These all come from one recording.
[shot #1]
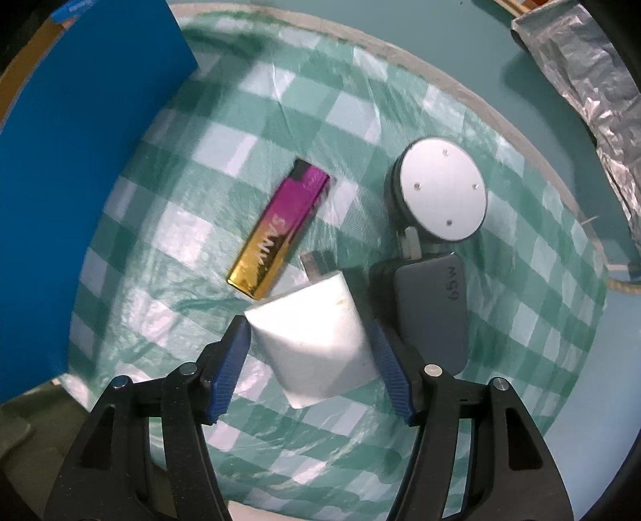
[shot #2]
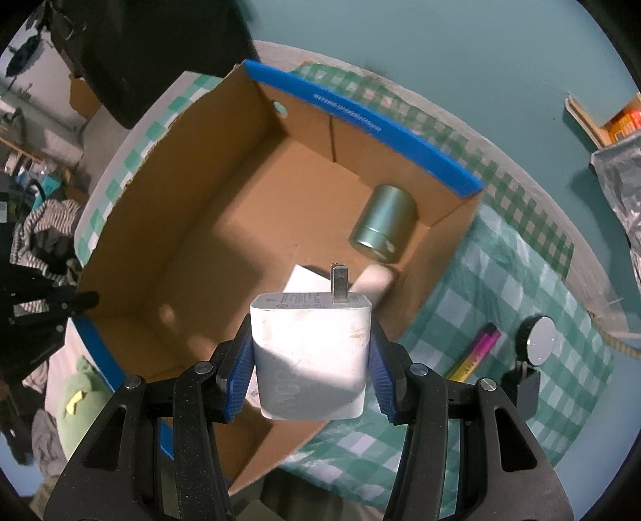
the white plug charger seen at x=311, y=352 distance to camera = 0.10 meters.
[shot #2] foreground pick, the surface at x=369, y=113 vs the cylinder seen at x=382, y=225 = The surface at x=369, y=113.
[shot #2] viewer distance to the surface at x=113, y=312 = 0.21 meters.
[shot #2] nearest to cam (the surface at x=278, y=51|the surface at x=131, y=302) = The surface at x=131, y=302.
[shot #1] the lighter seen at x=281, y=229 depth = 0.13 meters.
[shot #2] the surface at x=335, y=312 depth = 0.10 meters.
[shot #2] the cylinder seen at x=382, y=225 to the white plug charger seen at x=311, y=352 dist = 0.14 meters.
